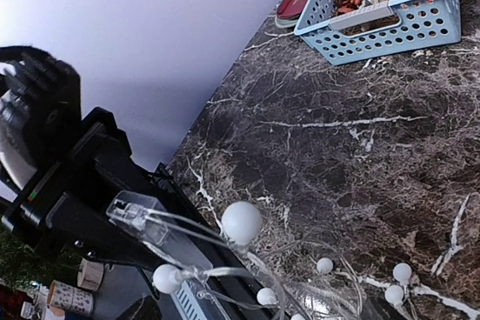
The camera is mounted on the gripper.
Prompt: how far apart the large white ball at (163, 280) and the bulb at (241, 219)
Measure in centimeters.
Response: Approximately 6.3 cm.

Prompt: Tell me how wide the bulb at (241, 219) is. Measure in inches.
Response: About 0.6 in, judging by the image.

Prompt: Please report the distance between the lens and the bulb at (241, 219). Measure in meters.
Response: The bulb at (241, 219) sits about 0.110 m away.

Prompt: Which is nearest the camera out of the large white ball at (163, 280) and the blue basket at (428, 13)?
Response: It's the large white ball.

